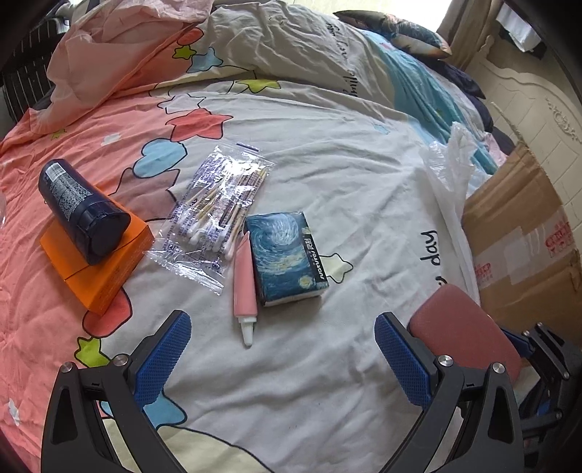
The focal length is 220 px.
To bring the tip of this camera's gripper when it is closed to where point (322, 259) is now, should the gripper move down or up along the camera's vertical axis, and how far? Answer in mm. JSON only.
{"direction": "up", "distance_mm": 27}

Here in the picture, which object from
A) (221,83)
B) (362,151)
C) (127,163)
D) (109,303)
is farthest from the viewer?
(221,83)

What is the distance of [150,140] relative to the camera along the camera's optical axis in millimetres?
201

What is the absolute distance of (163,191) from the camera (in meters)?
0.18

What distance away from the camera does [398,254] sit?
19.2cm

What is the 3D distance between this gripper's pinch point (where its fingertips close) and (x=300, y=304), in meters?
0.03

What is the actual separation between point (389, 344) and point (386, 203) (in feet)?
0.56

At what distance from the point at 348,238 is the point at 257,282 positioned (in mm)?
93

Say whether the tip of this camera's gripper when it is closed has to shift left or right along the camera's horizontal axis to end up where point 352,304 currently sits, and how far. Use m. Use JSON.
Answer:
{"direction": "right", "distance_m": 0.054}

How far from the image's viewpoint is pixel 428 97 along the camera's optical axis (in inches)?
14.41

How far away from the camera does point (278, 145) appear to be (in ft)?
0.75

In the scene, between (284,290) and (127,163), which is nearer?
(284,290)

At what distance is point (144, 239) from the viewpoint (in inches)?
5.58

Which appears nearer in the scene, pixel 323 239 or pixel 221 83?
pixel 323 239

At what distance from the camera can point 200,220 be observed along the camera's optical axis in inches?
6.25

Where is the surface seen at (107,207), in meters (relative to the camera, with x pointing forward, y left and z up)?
(0.111, 0.113, 0.027)

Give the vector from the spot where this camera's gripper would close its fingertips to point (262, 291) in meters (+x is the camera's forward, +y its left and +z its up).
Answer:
(0.007, 0.013, 0.009)

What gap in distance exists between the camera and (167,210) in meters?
0.17

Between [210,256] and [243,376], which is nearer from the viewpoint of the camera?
[243,376]

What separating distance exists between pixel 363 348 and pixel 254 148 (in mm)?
204

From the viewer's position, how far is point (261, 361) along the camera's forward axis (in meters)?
0.13

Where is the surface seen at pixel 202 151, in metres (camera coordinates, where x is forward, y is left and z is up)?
(0.207, 0.084, 0.101)

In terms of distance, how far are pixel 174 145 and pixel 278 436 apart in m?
0.28

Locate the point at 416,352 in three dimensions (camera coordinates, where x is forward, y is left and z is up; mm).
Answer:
(70, -53, -41)

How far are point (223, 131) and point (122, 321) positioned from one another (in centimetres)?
21.7

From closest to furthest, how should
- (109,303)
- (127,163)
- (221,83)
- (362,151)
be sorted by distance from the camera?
(109,303) < (127,163) < (362,151) < (221,83)

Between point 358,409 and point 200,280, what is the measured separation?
0.499 feet
